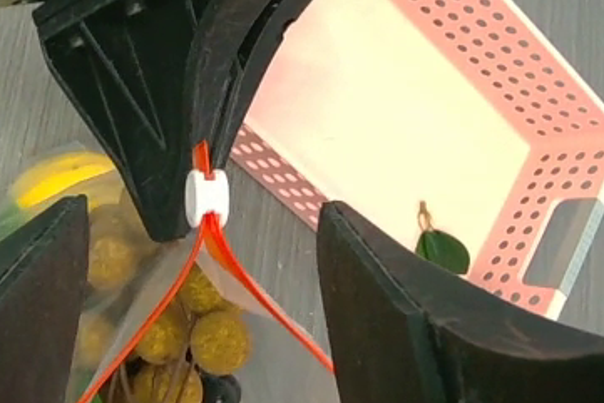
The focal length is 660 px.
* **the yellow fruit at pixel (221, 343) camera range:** 22.6 centimeters
